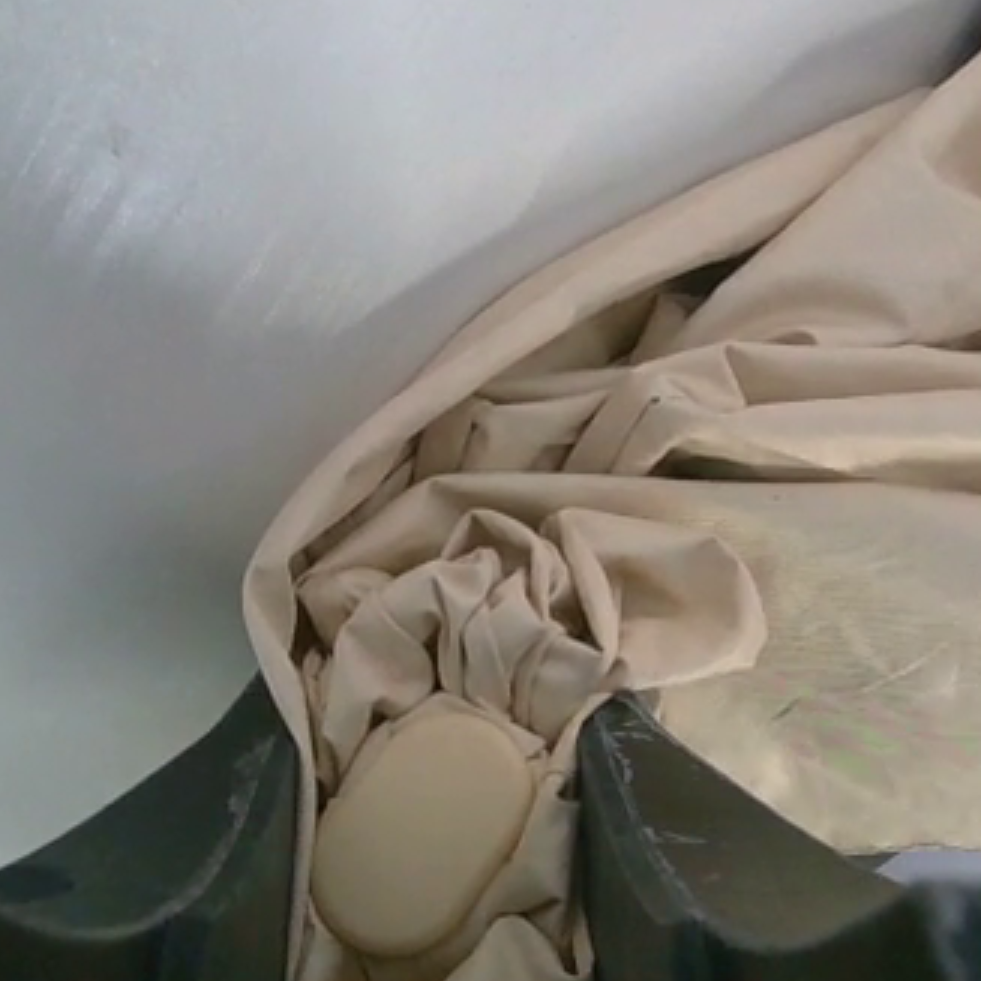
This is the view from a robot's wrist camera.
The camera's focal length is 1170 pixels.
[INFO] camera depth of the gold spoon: Can't see any gold spoon.
[INFO] approx. length of the smooth beige oval cap: 2.6 cm.
